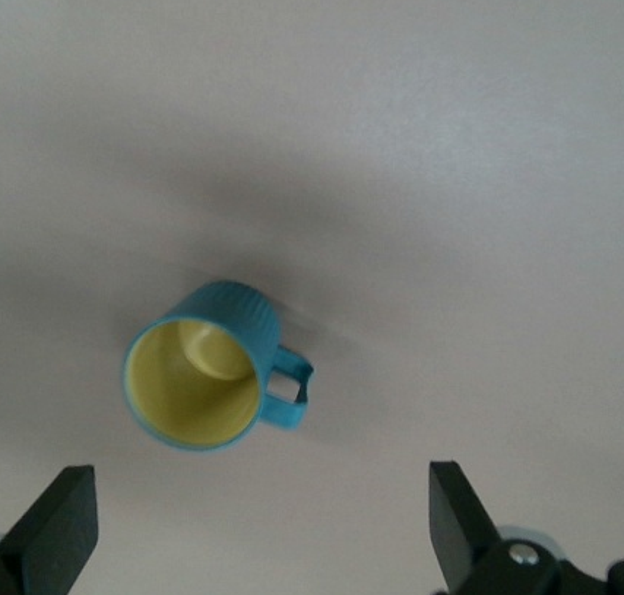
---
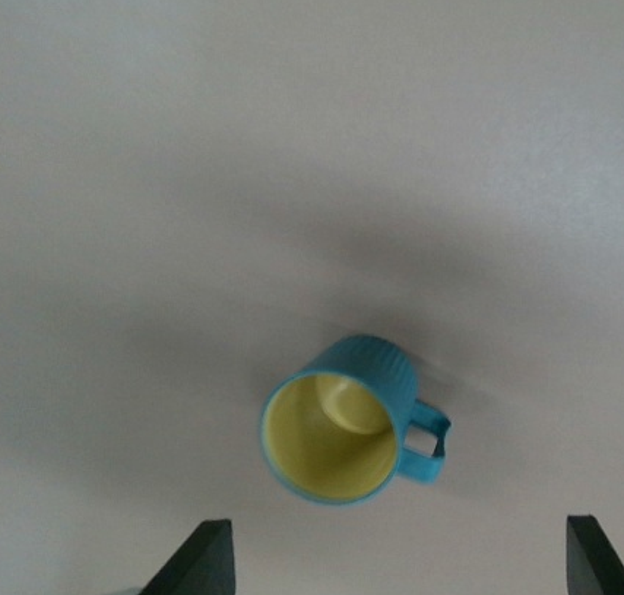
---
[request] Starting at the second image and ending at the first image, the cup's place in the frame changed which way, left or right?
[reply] Left
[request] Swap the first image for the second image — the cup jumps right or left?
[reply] Right
